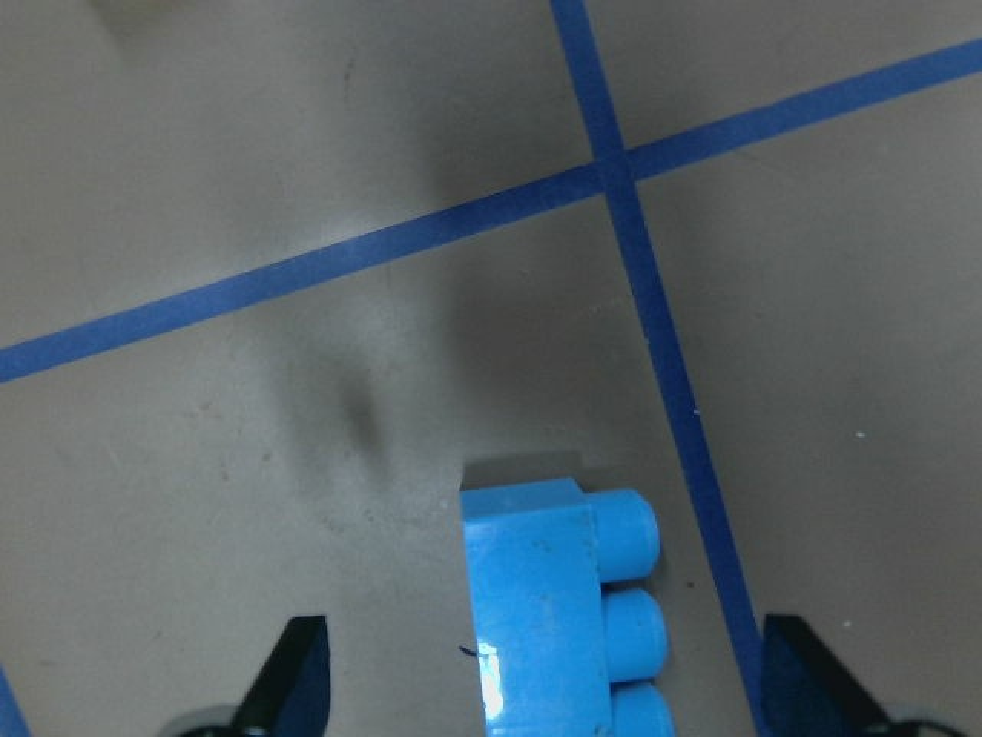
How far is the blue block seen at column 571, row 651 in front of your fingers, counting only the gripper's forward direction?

41 millimeters

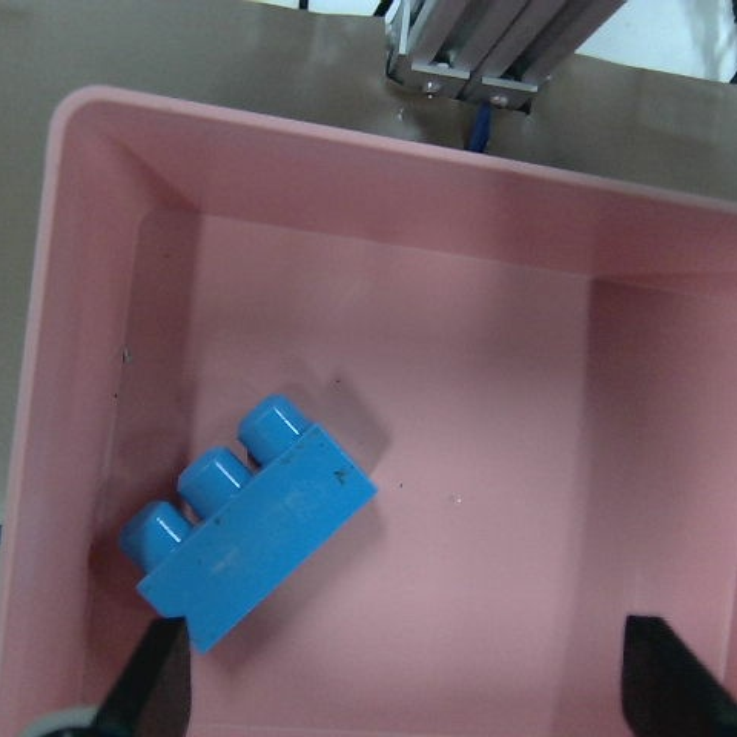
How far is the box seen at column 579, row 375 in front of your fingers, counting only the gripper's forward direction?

212 millimeters

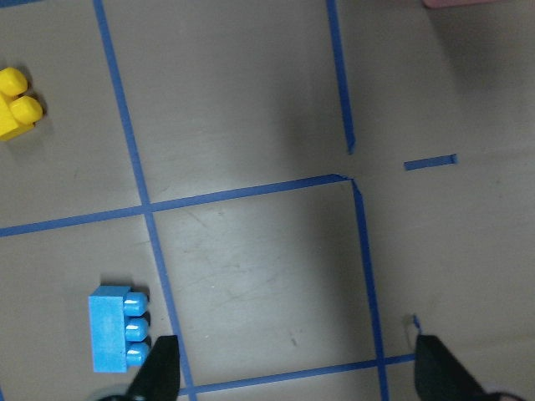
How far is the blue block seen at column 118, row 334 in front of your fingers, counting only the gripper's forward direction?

264 millimeters

